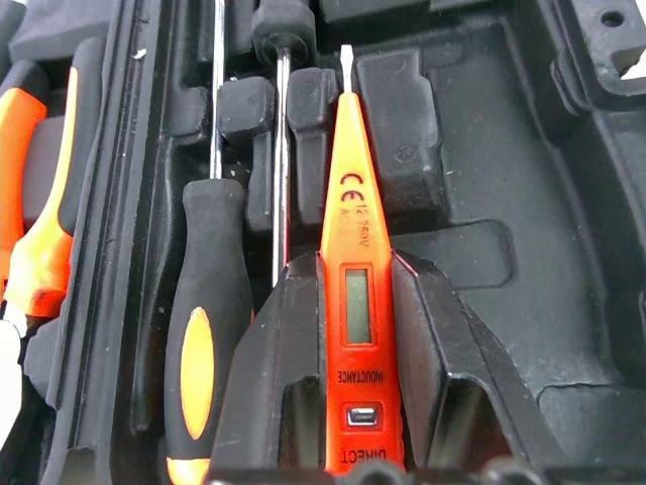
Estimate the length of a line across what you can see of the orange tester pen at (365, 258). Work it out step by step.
Physical size ≈ 1.6 cm
Endpoints: (322, 260), (391, 258)
Size in the image = √((391 - 322)² + (260 - 258)²) = 69 px
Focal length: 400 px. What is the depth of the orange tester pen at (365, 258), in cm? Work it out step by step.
Depth = focal length × physical size / size in the image = 400 × 1.6 / 69 = 9.3 cm
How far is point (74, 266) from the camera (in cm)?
11.2
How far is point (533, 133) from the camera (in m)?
0.115
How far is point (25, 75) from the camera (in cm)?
15.4
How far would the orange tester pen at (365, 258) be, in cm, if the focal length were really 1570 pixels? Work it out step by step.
Depth = focal length × physical size / size in the image = 1570 × 1.6 / 69 = 36.4 cm
